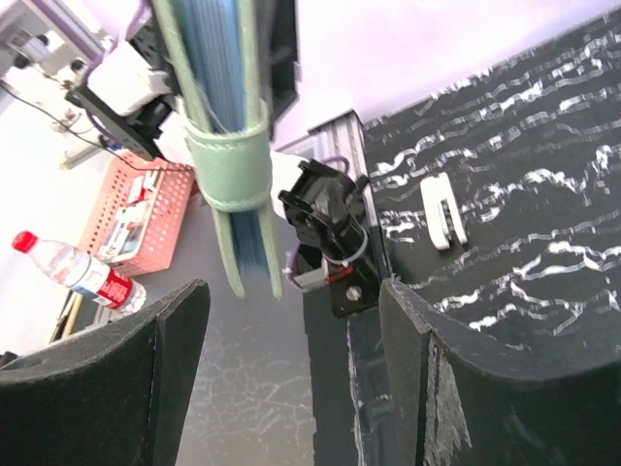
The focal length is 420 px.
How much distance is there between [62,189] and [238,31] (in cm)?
294.3

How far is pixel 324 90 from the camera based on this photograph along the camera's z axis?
75.0 cm

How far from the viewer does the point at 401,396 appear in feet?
0.385

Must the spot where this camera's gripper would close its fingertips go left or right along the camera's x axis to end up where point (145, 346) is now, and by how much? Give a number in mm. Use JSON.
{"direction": "left", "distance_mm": 30}

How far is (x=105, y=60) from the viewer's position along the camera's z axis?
17.38 inches

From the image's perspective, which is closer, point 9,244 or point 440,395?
point 440,395

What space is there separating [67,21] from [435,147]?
570mm

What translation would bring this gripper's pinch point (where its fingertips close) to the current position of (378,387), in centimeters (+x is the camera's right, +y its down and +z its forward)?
(8.1, 15.0, 30.8)

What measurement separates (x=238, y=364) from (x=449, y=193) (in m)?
0.361

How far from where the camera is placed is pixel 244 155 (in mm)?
110

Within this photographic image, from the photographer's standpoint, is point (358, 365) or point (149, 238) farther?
point (149, 238)

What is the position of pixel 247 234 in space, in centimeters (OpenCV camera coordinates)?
(-1.9, 0.0, 12.9)

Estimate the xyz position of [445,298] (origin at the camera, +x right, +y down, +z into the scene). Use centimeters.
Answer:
(15.4, 7.5, 47.7)

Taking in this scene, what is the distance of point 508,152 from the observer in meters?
0.553

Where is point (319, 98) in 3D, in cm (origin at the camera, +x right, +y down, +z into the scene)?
(1.7, -24.2, 76.1)

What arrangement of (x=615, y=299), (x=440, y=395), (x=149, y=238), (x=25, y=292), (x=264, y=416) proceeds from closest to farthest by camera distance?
(x=440, y=395), (x=615, y=299), (x=264, y=416), (x=149, y=238), (x=25, y=292)

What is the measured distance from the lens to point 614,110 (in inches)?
20.06

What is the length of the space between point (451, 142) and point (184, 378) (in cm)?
57.9

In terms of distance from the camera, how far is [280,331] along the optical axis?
22.47 inches

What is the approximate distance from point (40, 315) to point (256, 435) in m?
2.175

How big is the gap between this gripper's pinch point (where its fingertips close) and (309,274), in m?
0.448

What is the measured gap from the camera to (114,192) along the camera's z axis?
0.961 m

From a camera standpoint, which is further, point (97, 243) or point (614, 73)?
point (97, 243)

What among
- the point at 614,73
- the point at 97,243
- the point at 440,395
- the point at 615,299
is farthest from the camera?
the point at 97,243

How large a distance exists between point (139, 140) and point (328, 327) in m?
0.333

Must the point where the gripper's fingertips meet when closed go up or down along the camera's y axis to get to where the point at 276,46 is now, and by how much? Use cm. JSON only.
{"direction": "up", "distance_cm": 10.9}

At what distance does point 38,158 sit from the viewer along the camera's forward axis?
253.6 cm
